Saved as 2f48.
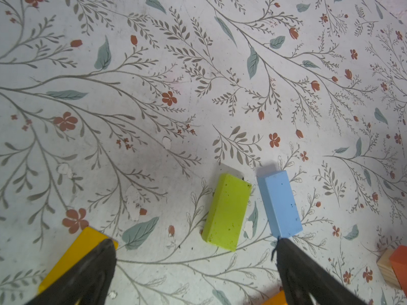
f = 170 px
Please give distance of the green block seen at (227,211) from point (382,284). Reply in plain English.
24.1 cm
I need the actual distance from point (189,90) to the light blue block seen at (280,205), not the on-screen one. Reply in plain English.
That's roughly 14.5 cm.
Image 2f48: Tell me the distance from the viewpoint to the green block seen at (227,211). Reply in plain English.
Somewhere near 15.9 cm.
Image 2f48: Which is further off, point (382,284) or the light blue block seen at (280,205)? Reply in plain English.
Point (382,284), it's more distant.
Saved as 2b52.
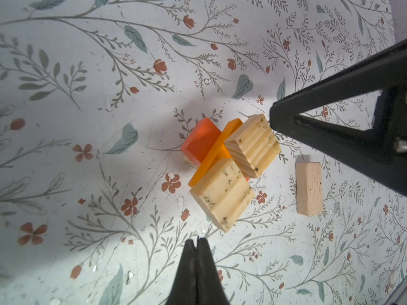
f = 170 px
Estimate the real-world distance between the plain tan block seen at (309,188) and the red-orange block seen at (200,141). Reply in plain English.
Estimated: 16.0 cm.
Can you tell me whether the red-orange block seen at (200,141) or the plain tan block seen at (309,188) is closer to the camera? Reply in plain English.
The red-orange block is nearer the lens.
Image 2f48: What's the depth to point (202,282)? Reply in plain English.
Around 15.8 cm.
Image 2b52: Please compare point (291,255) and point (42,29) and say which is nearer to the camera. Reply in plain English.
Point (42,29) is closest.
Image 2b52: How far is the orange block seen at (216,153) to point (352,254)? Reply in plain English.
30.9 cm
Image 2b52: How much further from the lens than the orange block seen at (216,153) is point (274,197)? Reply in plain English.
It's 8.5 cm deeper.
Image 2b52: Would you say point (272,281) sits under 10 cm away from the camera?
no
